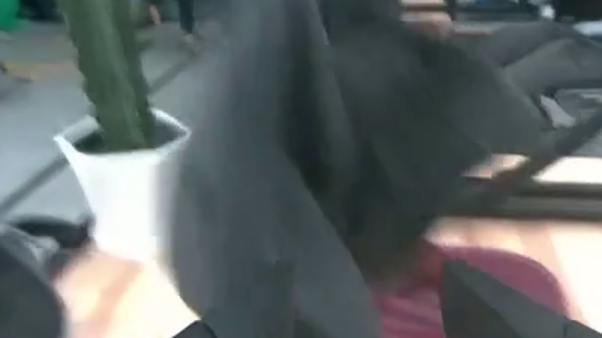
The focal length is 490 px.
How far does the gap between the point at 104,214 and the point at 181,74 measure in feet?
11.312

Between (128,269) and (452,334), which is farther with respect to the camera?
(128,269)

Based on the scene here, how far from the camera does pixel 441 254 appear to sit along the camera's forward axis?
47.4cm

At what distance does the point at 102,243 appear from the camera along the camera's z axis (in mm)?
602

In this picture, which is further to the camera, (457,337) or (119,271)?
(119,271)

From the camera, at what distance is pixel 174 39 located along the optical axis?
4547 millimetres

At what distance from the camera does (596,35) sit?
1971 millimetres

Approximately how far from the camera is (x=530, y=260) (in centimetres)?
46.0

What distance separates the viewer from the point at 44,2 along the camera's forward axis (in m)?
4.958

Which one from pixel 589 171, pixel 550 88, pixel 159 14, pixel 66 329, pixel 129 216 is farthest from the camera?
pixel 159 14

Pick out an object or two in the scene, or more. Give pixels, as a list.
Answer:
- dark cloth [294,226]

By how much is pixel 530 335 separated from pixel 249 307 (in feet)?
0.142

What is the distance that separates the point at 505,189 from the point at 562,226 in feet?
0.284

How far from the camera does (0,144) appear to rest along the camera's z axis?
3005mm

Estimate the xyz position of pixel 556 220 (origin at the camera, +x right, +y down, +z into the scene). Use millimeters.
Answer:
(334, 67, 613)

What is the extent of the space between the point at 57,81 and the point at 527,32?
3.492 meters

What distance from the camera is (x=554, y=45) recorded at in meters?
2.184

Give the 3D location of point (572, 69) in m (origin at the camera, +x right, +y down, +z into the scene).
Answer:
(1.121, -0.410, 1.959)
